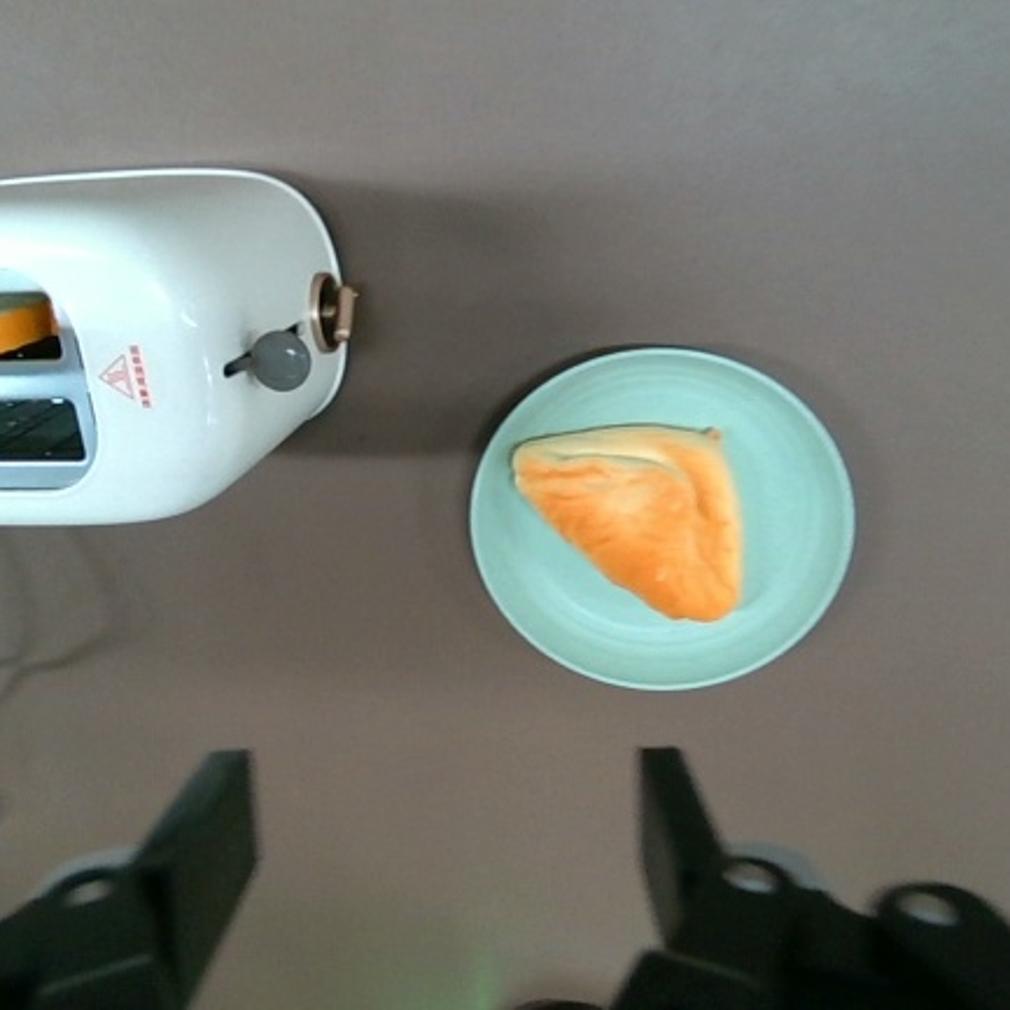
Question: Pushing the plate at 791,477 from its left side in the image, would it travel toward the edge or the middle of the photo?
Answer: the edge

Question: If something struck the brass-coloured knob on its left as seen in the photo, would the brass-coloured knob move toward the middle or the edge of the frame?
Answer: the middle

